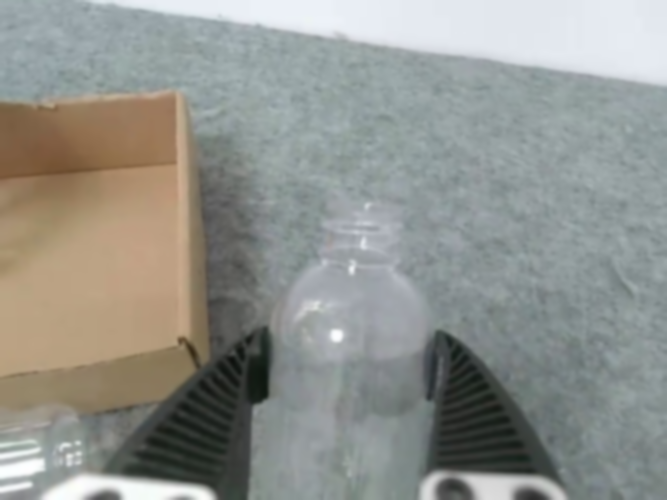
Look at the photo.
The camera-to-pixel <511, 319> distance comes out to 233 mm.
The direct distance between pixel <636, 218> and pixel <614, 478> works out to 143 mm.
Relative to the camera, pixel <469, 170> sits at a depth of 280 mm.
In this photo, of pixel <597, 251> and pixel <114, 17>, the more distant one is pixel <114, 17>.
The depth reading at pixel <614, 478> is 197 mm.
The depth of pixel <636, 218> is 266 mm.
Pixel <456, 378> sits 108 mm from the camera.
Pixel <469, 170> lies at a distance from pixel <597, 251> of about 82 mm.
